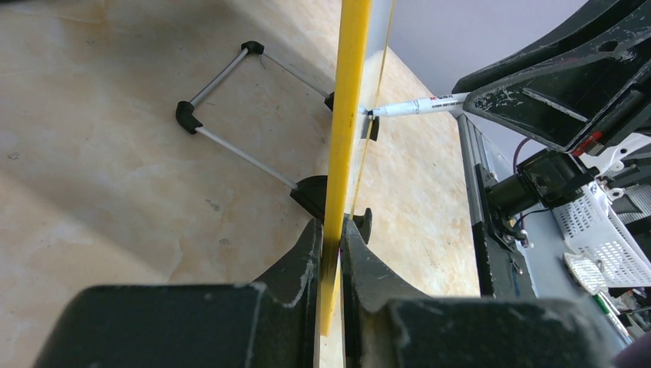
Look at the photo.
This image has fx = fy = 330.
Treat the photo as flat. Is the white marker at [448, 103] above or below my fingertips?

above

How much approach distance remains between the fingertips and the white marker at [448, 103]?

approximately 3.8 in

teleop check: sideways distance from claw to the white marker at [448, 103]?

3.0 in right

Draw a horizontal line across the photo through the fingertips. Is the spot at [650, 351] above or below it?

below

